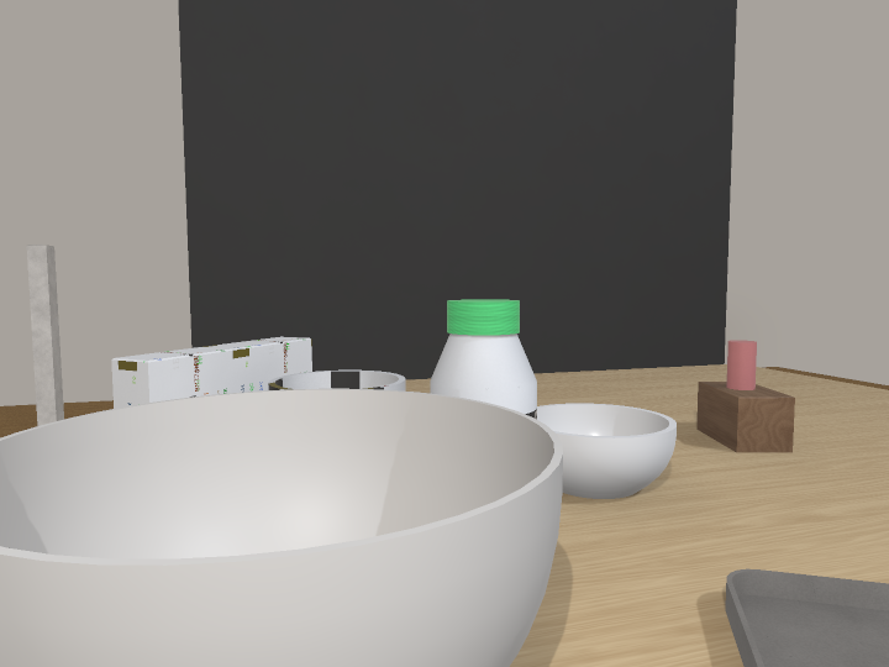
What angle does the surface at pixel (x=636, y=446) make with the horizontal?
About 87°.
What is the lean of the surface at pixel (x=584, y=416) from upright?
About 5°.
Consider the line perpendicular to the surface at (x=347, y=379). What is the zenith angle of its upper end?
About 90°.
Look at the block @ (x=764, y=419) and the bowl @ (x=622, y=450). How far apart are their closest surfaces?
About 8.4 centimeters.
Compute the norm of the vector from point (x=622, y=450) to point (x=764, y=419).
About 16.5 centimeters.
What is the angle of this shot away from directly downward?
About 85°.
